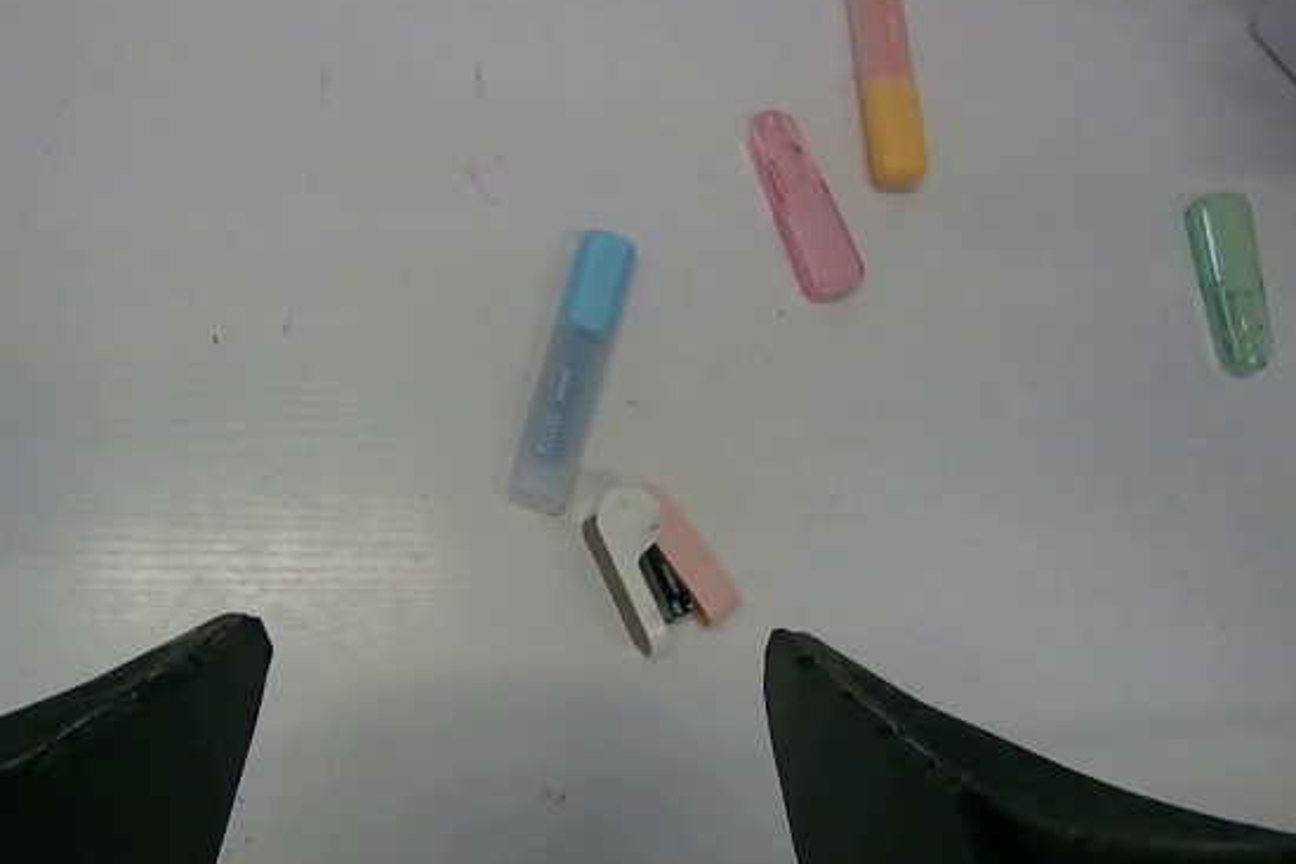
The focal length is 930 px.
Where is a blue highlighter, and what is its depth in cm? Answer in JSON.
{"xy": [554, 436], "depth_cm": 36.3}
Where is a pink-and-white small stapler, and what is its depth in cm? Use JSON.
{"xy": [665, 577], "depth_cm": 35.2}
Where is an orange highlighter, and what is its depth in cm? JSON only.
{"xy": [889, 107], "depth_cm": 39.7}
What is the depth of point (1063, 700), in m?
0.39
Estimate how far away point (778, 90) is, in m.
0.41
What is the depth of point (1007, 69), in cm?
42.7
